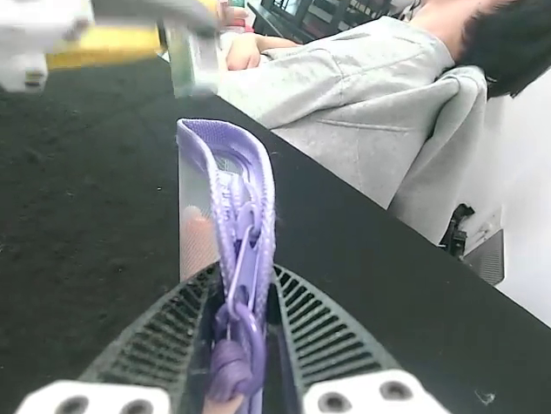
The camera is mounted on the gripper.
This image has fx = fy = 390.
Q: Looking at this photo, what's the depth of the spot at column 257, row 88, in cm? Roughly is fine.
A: 60 cm
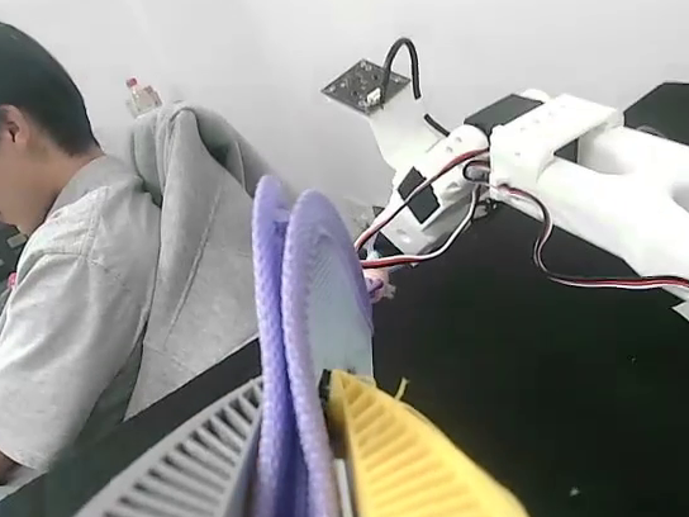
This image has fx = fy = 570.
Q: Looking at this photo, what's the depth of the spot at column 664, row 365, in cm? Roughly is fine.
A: 41 cm
